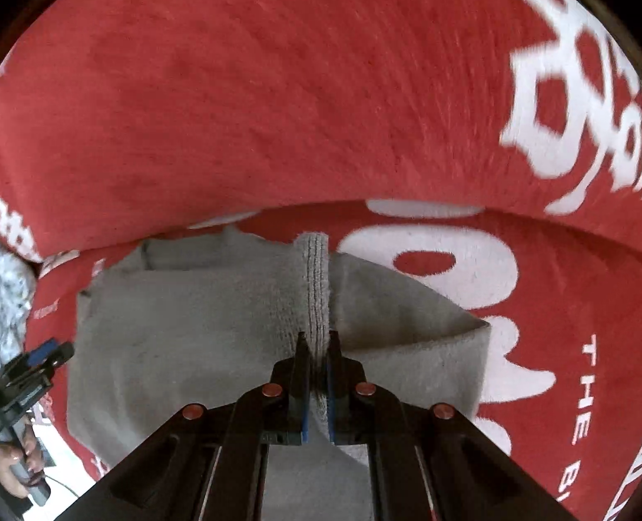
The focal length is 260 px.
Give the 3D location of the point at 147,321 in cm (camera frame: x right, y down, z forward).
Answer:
(-15.2, 5.2, 18.3)

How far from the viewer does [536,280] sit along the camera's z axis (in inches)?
5.71

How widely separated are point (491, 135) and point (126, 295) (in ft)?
0.976

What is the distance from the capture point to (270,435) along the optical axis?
0.216ft

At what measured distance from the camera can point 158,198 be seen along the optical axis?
0.139 meters

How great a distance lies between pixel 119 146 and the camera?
85 millimetres

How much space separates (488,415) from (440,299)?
91mm

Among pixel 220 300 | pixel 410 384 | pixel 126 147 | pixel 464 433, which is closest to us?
pixel 464 433

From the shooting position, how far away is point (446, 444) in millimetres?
52

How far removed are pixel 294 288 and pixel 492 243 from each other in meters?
0.151

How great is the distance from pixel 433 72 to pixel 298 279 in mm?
120

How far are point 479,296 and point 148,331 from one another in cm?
26.6

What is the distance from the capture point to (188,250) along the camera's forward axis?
0.191 meters

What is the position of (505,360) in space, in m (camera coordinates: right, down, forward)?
(0.127, 0.067, 0.132)

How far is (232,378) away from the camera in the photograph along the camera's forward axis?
0.148m

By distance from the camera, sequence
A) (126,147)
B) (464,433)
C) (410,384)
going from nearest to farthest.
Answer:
(464,433) → (126,147) → (410,384)

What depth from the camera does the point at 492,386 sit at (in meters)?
0.128

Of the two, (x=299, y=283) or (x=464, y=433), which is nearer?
(x=464, y=433)

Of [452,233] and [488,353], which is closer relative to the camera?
[488,353]

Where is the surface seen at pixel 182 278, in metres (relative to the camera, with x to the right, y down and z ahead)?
(-0.107, 0.013, 0.178)

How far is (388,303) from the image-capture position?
0.503 ft
